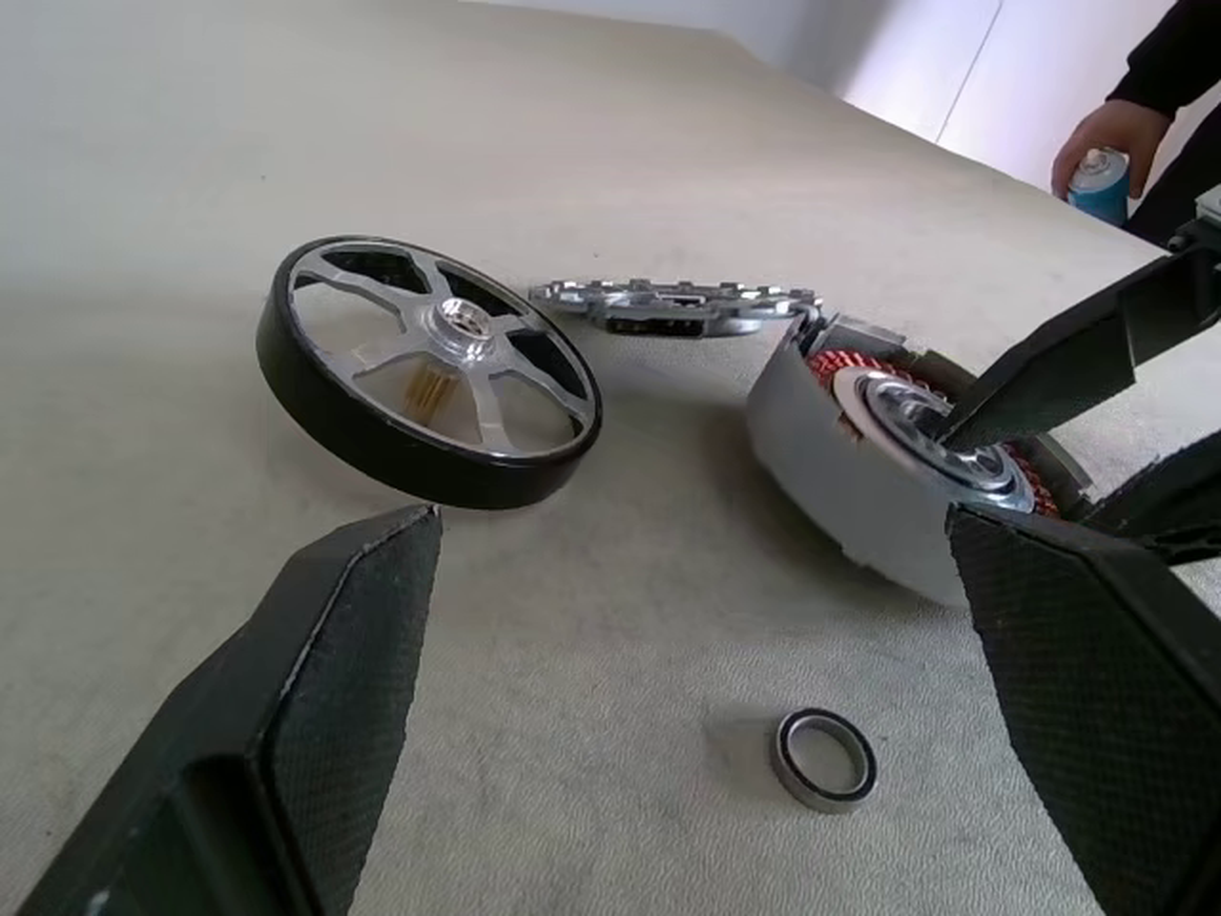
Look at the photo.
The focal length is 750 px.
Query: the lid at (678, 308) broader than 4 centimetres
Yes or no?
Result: no
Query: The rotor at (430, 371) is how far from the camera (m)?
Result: 0.187 metres
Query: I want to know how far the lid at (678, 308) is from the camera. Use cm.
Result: 22.9 centimetres
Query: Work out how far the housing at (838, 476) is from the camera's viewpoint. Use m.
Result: 0.184 metres
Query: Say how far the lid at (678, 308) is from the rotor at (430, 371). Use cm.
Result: 8.2 centimetres
